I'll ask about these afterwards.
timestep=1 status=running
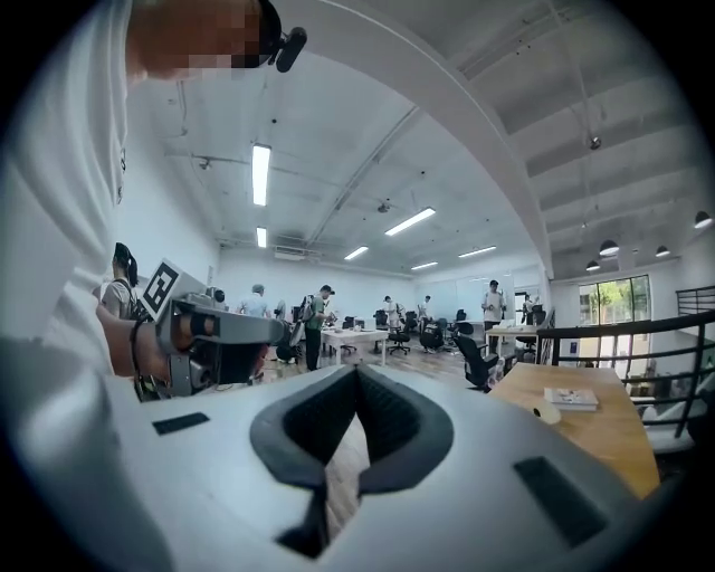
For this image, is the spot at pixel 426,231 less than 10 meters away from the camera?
Yes

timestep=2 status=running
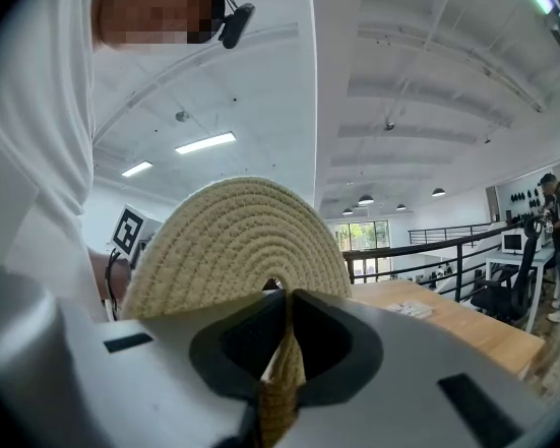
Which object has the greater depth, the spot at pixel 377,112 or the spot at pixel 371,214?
spot at pixel 371,214

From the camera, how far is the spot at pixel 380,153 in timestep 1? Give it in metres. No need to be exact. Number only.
2.1

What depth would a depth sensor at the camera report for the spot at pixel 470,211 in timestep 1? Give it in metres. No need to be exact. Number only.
3.8

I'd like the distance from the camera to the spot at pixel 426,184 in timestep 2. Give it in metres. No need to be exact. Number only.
5.3

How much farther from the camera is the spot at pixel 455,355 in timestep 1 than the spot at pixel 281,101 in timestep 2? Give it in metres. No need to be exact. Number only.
1.4

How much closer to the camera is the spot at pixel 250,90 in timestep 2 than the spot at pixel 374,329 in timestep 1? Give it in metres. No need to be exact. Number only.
1.4

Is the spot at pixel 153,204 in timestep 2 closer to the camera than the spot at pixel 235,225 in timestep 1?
No

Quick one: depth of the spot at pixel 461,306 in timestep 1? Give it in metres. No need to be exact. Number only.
5.6

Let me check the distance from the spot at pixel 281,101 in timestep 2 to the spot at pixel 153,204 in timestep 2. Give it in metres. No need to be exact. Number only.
5.3

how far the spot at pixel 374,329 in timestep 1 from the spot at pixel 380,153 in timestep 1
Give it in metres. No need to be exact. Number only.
3.2

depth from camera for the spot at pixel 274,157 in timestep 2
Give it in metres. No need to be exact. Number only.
4.6

